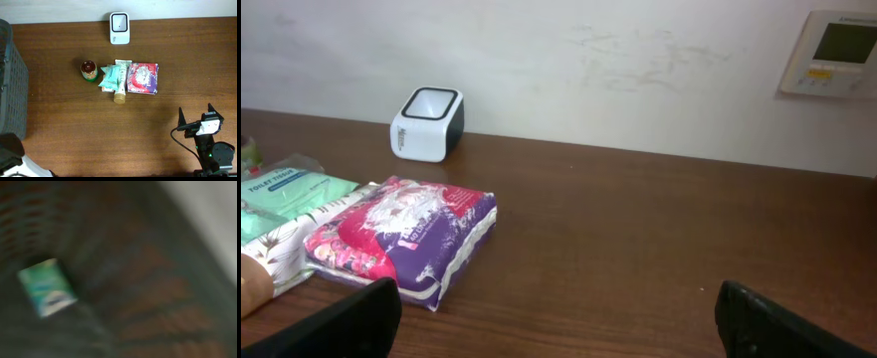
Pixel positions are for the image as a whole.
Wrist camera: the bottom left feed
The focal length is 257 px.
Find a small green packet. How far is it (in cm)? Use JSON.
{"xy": [47, 287], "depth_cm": 38.8}
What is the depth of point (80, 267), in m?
0.40
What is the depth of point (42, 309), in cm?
38.5
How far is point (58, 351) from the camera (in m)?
0.38
